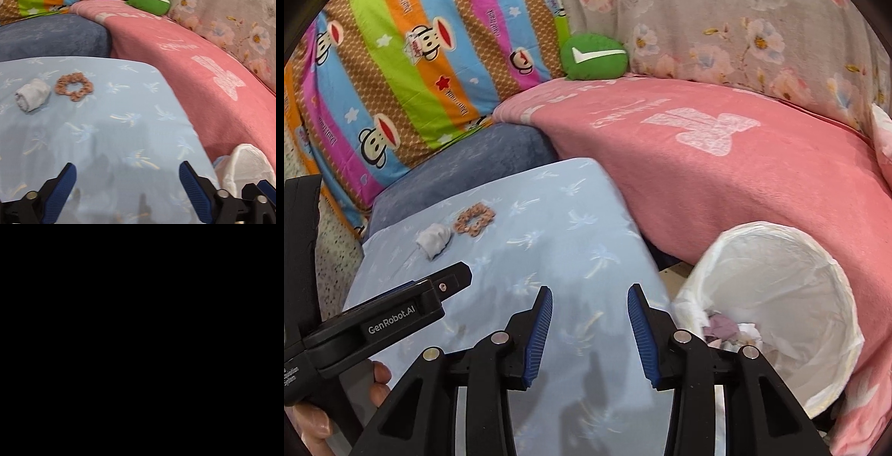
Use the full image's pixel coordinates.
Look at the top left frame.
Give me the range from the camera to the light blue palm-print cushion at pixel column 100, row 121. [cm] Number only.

25.5

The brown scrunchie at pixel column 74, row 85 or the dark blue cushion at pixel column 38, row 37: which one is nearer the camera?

brown scrunchie

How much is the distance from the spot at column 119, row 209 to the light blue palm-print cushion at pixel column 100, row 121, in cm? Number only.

14.7

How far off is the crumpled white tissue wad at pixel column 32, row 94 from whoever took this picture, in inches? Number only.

7.9

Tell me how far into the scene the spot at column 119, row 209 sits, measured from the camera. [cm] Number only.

16.7

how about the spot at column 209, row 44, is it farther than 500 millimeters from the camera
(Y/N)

Y

